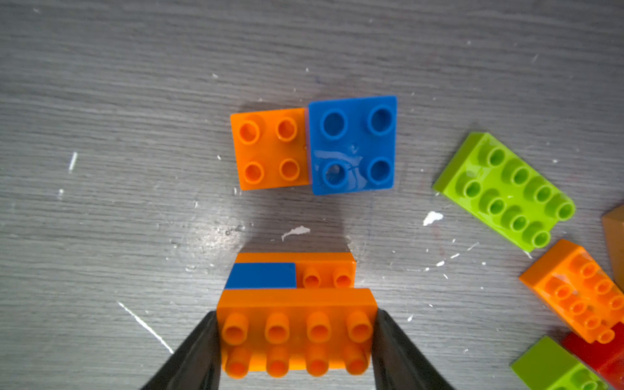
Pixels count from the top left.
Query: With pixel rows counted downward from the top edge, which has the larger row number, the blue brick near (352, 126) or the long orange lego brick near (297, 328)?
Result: The long orange lego brick
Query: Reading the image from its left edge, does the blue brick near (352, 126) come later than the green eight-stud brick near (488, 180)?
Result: No
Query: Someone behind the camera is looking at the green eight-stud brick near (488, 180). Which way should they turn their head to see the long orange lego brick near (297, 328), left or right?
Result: Left
